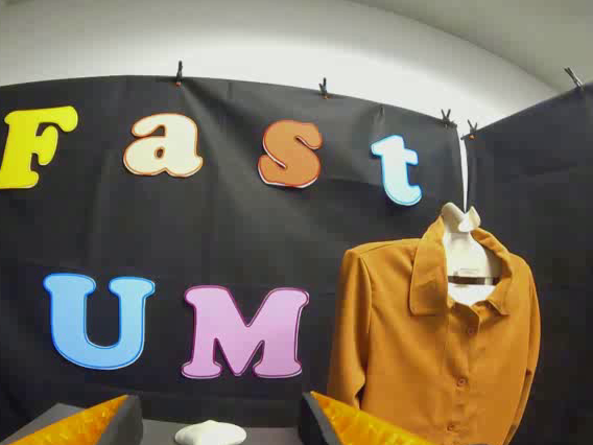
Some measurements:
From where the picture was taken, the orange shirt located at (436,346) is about 46.6 centimetres away.
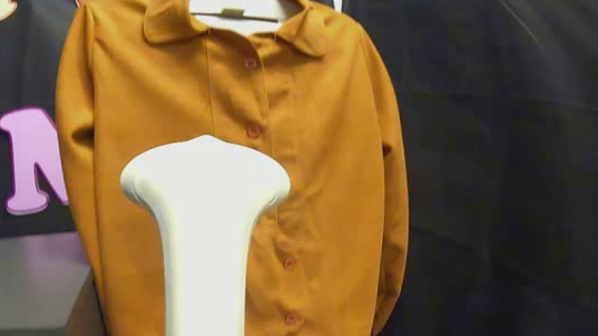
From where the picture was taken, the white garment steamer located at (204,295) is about 12.2 centimetres away.
